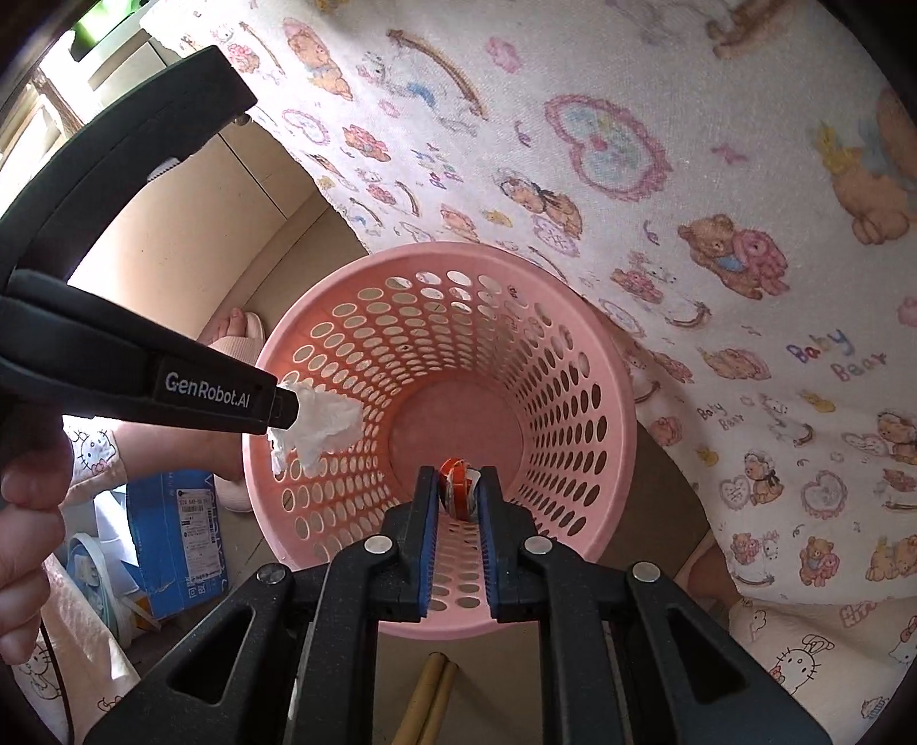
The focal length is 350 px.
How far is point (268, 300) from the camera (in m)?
0.460
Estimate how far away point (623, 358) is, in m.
0.234
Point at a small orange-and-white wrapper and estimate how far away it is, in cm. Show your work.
Position in the image: (457, 487)
Endpoints: (456, 520), (460, 459)
Size in the image = √((460 − 456)² + (520 − 459)²) = 61 px
Physical size ≈ 2.0 cm
Depth = focal length × physical size ÷ size in the image = 350 × 2.0 ÷ 61 = 11.5 cm
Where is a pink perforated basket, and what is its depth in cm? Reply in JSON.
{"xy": [624, 401], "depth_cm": 18.5}
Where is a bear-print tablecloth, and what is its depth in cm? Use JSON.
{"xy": [630, 143], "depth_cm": 6.0}
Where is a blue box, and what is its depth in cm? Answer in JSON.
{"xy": [171, 533], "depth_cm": 30.6}
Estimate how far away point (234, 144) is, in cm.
26.3
